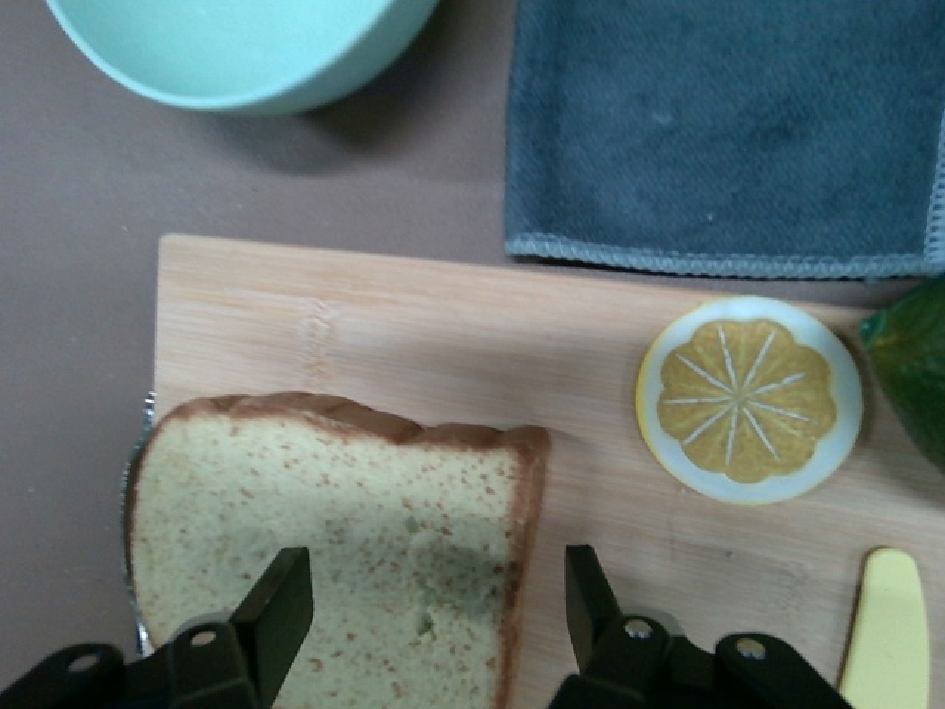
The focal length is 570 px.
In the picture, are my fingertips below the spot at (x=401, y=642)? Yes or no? no
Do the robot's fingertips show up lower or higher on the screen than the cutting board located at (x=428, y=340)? lower
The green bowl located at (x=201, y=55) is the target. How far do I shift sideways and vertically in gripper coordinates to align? 7.8 centimeters to the left, 15.4 centimeters up
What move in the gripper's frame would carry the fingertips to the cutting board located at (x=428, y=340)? 0.4 centimeters to the left, 6.2 centimeters up, 2.9 centimeters forward
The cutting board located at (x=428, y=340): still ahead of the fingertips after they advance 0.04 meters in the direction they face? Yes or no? no
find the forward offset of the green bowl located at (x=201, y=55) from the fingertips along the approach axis 3.9 centimeters
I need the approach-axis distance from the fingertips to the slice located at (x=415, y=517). 1.1 centimeters
